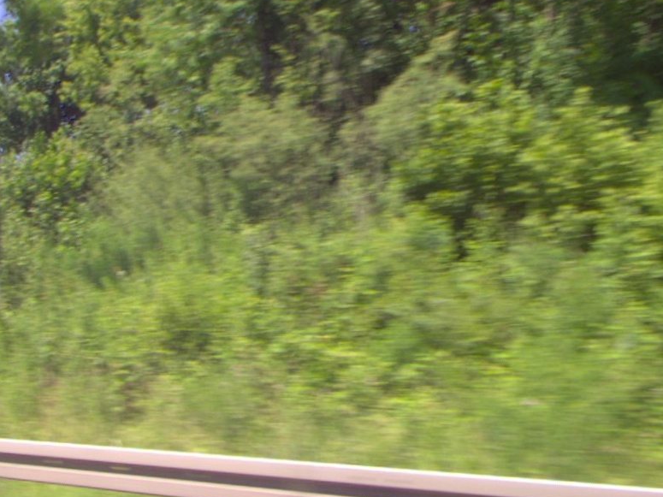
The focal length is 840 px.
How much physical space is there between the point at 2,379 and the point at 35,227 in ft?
31.2

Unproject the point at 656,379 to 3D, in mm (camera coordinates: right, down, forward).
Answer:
(3210, 1302, 9226)

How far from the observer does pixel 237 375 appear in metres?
9.45

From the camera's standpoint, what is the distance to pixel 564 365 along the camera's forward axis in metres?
10.8

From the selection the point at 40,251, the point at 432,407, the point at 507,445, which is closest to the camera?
the point at 507,445

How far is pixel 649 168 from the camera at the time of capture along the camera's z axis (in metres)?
13.9

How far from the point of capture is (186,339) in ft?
38.1

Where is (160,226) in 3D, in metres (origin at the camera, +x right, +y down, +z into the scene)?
(-3.77, -0.49, 18.34)

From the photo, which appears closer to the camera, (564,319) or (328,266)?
(564,319)

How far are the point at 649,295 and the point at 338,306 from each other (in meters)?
3.89

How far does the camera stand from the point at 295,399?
9774 mm

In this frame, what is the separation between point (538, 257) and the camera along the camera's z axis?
12.4 m

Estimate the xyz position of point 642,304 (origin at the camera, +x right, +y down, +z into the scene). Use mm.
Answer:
(3564, 670, 10784)

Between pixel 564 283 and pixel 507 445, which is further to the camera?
pixel 564 283

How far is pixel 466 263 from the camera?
1314 cm

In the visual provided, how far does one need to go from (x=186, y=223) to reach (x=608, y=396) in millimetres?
10557

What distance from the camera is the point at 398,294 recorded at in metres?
12.2

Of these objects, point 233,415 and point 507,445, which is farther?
point 233,415

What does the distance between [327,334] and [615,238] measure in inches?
152

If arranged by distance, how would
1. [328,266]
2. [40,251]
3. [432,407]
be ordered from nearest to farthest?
[432,407], [328,266], [40,251]

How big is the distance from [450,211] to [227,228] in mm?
5730

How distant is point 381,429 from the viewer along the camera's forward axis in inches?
323

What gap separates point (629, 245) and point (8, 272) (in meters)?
10.5
